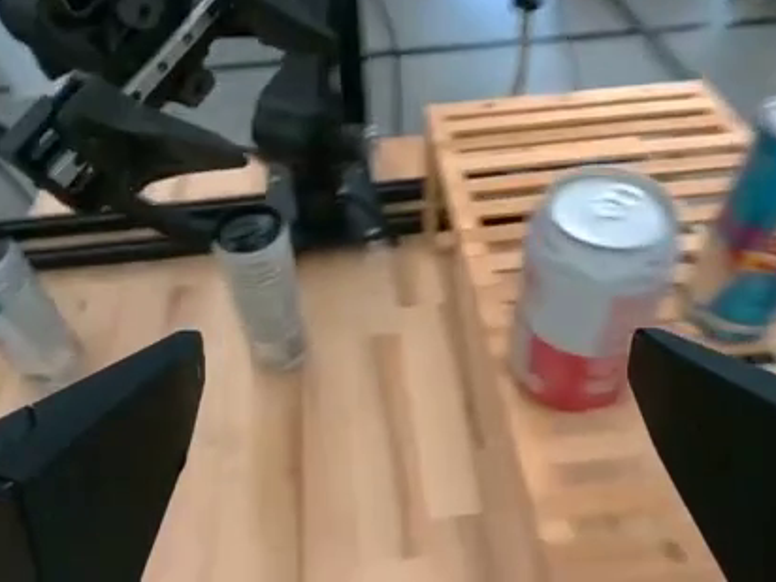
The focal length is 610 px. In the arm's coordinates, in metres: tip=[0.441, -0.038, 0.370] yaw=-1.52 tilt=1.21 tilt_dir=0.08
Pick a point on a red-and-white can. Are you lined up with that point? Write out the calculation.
Red-and-white can: pixel (588, 289)
Where the gripper would land if lowered vertically: below the image
Error right in the image ≈ 0.075 m
Error up in the image ≈ 0.108 m
Image right, in the arm's axes = (cos(yaw), sin(yaw)) = (cos(-1.52), sin(-1.52)) = (0.051, -0.999)
Image up, in the arm's axes = (-sin(yaw), cos(yaw)) = (0.999, 0.051)
Move = error right × image right + error up × image up = 0.075 × (0.051, -0.999) + 0.108 × (0.999, 0.051) = (0.112, -0.069) m
New position = tip + move = (0.441, -0.038) + (0.112, -0.069) = (0.553, -0.107) m
Distance to move = √(0.112² + (-0.069)²) = 0.132 m
Lined up (within 0.02 m)? 0.132 ≥ 0.02, so no
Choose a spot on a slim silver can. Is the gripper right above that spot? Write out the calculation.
Slim silver can: pixel (262, 283)
Where the gripper would land if lowered vertically: below the image
Error right in the image ≈ -0.105 m
Error up in the image ≈ 0.261 m
Image right, in the arm's axes = (cos(yaw), sin(yaw)) = (cos(-1.52), sin(-1.52)) = (0.051, -0.999)
Image up, in the arm's axes = (-sin(yaw), cos(yaw)) = (0.999, 0.051)
Move = error right × image right + error up × image up = -0.105 × (0.051, -0.999) + 0.261 × (0.999, 0.051) = (0.255, 0.118) m
New position = tip + move = (0.441, -0.038) + (0.255, 0.118) = (0.696, 0.080) m
Distance to move = √(0.255² + 0.118²) = 0.281 m
Lined up (within 0.02 m)? 0.281 ≥ 0.02, so no
